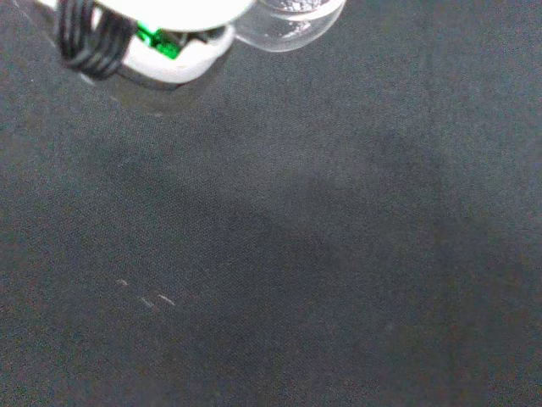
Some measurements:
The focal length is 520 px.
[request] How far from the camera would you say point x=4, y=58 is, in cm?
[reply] About 18.8 cm from the camera.
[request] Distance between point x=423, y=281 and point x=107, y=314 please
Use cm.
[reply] It comes to 10.9 cm.
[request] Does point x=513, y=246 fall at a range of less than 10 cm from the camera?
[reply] No
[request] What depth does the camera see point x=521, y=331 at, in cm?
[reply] Depth: 18.9 cm.
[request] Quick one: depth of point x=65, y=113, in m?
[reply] Depth: 0.185 m.
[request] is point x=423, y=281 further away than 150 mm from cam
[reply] Yes
